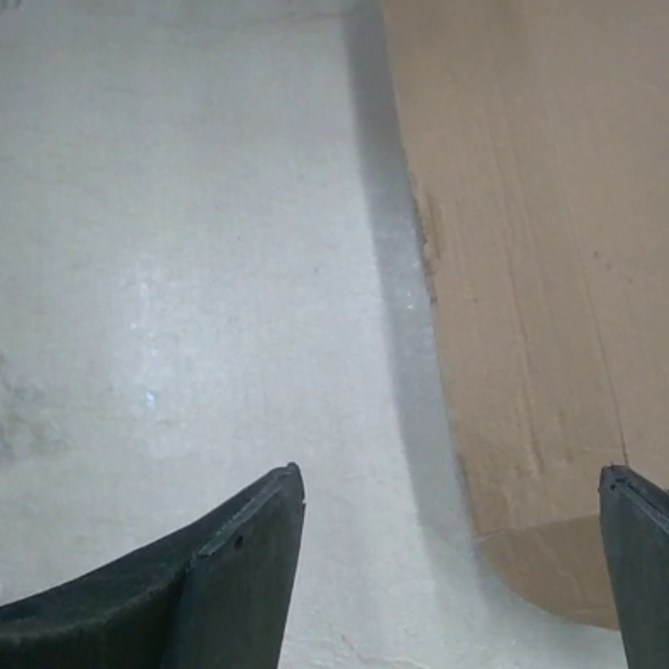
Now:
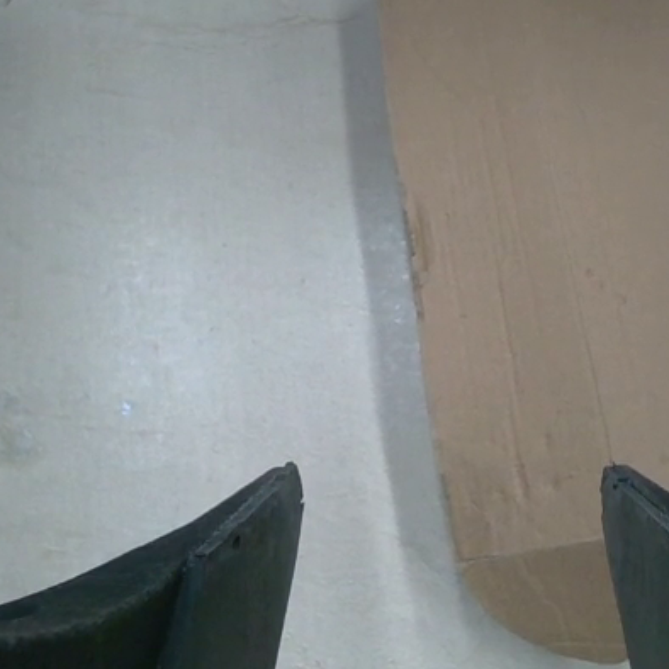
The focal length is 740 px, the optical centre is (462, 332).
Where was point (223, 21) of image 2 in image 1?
[229, 17]
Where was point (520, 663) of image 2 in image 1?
[538, 632]
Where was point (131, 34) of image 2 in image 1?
[140, 33]
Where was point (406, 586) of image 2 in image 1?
[426, 562]
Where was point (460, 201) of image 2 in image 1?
[470, 189]
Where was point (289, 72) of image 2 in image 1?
[296, 66]
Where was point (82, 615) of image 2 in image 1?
on the gripper
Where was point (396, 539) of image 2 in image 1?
[415, 517]
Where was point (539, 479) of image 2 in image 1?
[553, 455]
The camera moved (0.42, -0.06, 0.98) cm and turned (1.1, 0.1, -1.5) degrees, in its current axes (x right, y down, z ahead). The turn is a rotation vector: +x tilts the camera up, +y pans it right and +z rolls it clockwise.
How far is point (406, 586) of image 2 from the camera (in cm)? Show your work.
In image 1: (426, 562)
Lens distortion: small
With the camera's turn undone = (426, 562) rotated by (-1.1, -0.1, 1.5) degrees = (418, 577)
Parallax in x = 418 - 406 = 12 px
Pixels from centre = 418 - 462 = -44 px
Depth = (focal length * move right - pixels from centre * move ahead) / parallax = (740 * 0.42 - (-44) * 0.98) / 12 = (310.8 - (-43.12)) / 12 = 353.92 / 12 = 29.5 cm
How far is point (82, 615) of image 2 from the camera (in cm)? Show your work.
In image 1: it moves with the camera, so can't triangulate
Depth: about 7.2 cm
